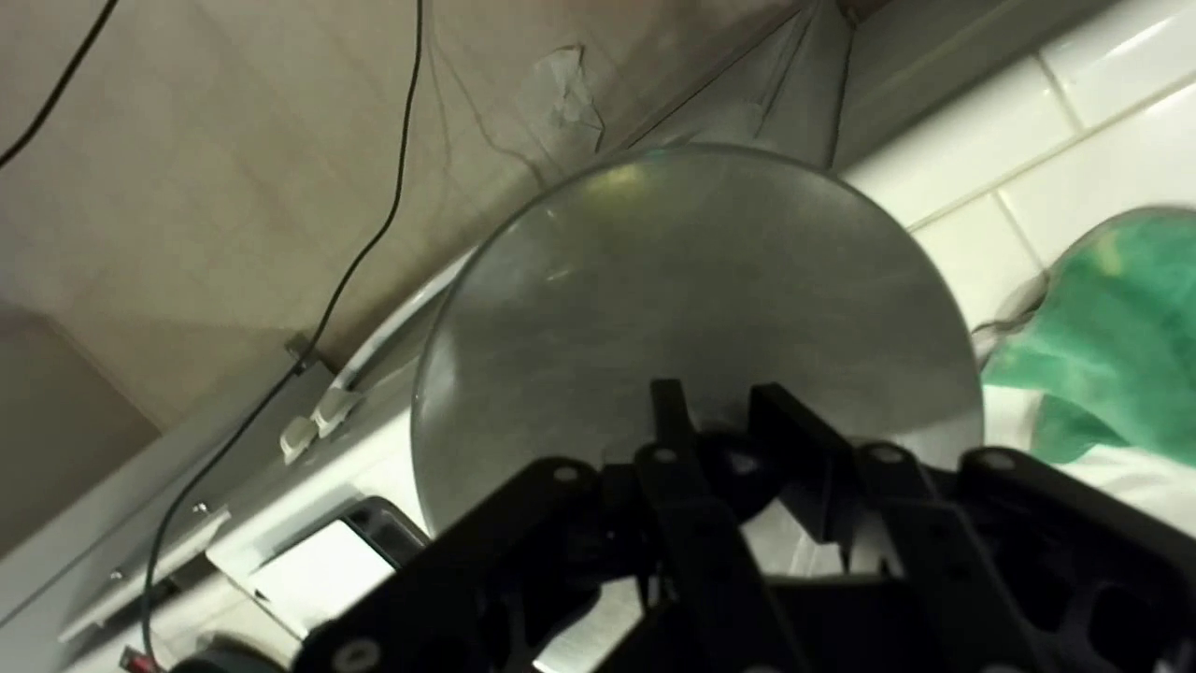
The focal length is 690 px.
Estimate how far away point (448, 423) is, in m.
0.17
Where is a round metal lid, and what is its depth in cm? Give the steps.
Location: (704, 267)
Endpoints: (423, 355), (946, 290)
Apparent size = sqrt((946 - 423)^2 + (355 - 290)^2) = 527 px
Physical size: about 13.0 cm
Distance = focal length * physical size / apparent size = 690 * 13.0 / 527 = 17.0 cm
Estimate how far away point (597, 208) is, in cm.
16.6
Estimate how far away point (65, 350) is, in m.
2.49
